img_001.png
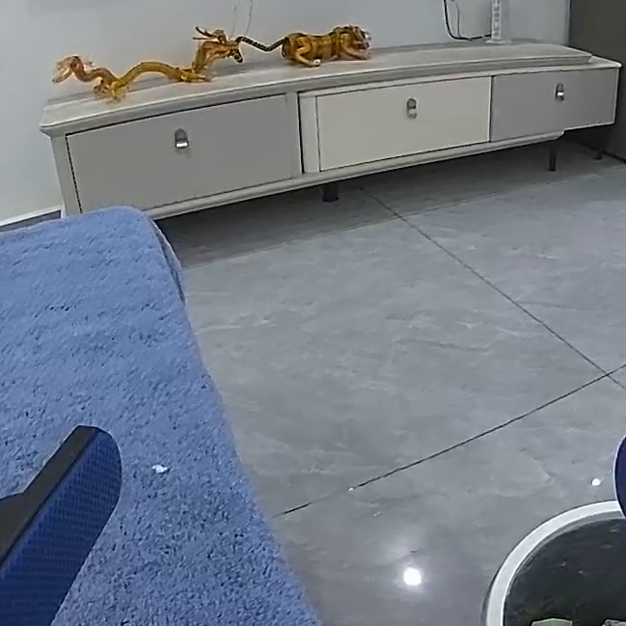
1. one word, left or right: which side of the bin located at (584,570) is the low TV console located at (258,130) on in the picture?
Left.
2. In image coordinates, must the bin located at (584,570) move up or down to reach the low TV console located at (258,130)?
Up.
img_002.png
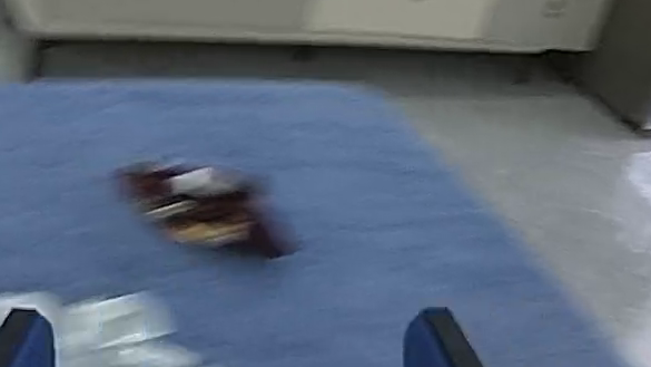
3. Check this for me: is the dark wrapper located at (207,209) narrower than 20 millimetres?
No.
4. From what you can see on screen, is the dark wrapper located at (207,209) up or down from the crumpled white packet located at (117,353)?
Up.
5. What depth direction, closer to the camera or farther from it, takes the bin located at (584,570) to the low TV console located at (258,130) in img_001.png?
Farther.
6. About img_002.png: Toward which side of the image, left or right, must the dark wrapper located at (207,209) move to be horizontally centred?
Right.
